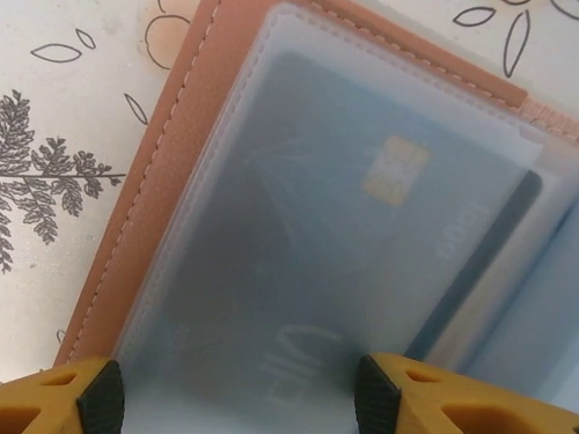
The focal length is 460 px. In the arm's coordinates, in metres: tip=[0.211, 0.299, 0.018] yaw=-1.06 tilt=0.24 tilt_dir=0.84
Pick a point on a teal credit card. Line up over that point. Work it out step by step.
Teal credit card: at (350, 219)
Going straight down, the gripper lands at: (240, 378)
Gap right in the picture ~ 0.020 m
Gap up in the picture ~ 0.035 m
Picture right, in the arm's axes = (cos(yaw), sin(yaw)) = (cos(-1.06), sin(-1.06)) = (0.489, -0.872)
Picture up, in the arm's axes = (-sin(yaw), cos(yaw)) = (0.872, 0.489)
Move = gap right * picture right + gap up * picture up = 0.020 * (0.489, -0.872) + 0.035 * (0.872, 0.489) = (0.040, 0.000) m
Goal = tip + move = (0.211, 0.299) + (0.040, 0.000) = (0.251, 0.299) m
Distance to move = sqrt(0.040**2 + 0.000**2) = 0.040 m
Lined up already (within 0.02 m)? 0.040 >= 0.02, so no
